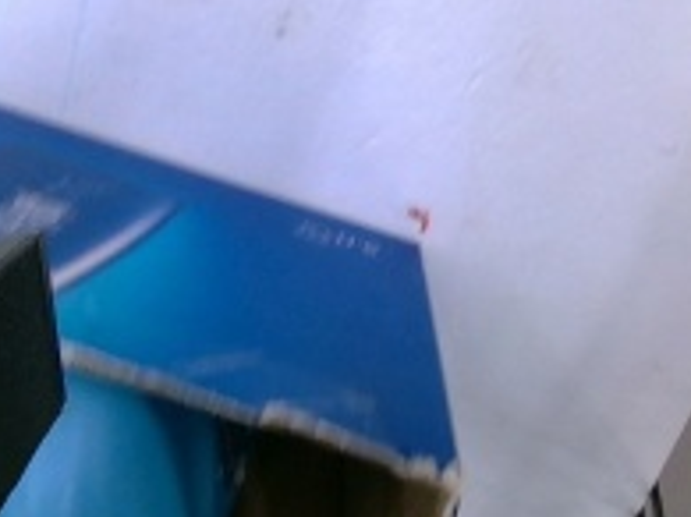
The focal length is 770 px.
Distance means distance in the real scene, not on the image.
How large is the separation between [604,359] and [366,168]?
134mm

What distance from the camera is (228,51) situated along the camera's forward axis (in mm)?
295

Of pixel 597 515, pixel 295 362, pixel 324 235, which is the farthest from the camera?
pixel 597 515

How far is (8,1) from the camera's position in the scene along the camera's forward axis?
0.29 metres

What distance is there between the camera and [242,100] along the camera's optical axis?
0.30 metres

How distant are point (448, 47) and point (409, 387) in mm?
153

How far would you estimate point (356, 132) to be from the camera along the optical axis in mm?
304

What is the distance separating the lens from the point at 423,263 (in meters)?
0.32

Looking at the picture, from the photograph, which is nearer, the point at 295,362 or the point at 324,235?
the point at 295,362

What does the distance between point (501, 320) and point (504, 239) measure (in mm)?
36

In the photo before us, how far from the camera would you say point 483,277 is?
0.32 m

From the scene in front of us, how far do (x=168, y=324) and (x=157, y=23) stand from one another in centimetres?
15.7

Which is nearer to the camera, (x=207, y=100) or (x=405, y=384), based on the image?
(x=405, y=384)

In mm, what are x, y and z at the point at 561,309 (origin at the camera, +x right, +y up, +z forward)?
(91, -22, 328)

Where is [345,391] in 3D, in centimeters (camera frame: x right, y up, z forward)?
(0.0, -3.1, 18.1)

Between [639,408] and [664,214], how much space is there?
0.295 ft

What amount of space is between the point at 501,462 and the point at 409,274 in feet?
0.41

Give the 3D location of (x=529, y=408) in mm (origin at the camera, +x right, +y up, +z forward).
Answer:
(82, -67, 343)

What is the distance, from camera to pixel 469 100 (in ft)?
0.98

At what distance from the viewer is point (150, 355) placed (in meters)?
0.17

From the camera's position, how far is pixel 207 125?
11.97 inches

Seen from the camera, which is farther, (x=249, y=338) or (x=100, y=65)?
(x=100, y=65)

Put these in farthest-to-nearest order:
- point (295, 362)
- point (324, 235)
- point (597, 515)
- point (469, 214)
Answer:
point (597, 515)
point (469, 214)
point (324, 235)
point (295, 362)
